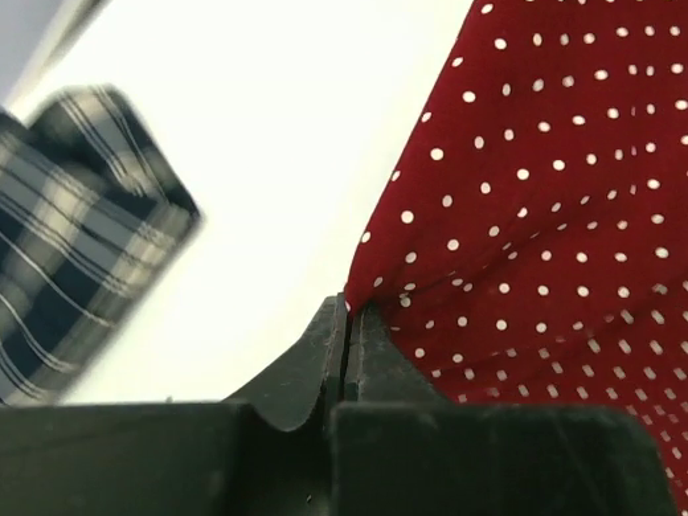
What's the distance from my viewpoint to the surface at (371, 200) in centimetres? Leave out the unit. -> 39.0
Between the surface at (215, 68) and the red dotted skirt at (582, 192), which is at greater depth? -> surface at (215, 68)
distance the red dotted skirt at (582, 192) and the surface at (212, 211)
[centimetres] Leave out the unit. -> 33.3
